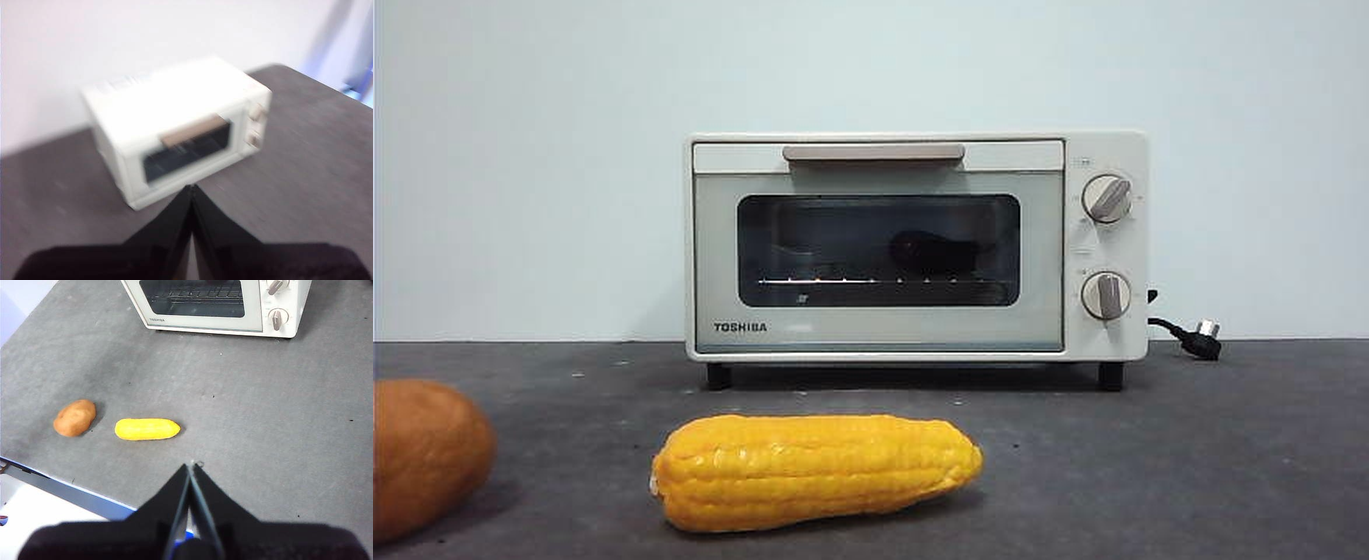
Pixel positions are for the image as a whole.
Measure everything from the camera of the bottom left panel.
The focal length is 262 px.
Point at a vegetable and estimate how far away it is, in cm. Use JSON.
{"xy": [74, 418], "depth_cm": 55.1}
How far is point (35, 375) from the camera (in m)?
0.74
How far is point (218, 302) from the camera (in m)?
0.53
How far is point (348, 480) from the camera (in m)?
0.40
